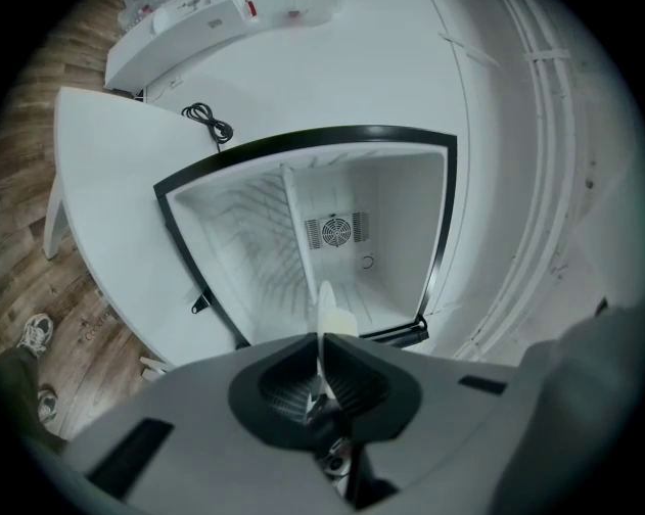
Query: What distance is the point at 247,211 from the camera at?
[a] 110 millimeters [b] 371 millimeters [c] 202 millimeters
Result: [b] 371 millimeters
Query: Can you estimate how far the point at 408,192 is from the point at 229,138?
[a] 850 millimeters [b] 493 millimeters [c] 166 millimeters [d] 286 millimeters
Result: [b] 493 millimeters
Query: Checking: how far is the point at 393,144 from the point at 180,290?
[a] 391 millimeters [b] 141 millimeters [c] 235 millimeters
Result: [a] 391 millimeters
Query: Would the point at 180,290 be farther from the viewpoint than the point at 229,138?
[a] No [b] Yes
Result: [a] No
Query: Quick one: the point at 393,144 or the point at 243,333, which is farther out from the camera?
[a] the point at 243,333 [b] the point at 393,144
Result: [a] the point at 243,333
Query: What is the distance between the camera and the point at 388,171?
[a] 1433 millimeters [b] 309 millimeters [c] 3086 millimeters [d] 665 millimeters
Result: [b] 309 millimeters
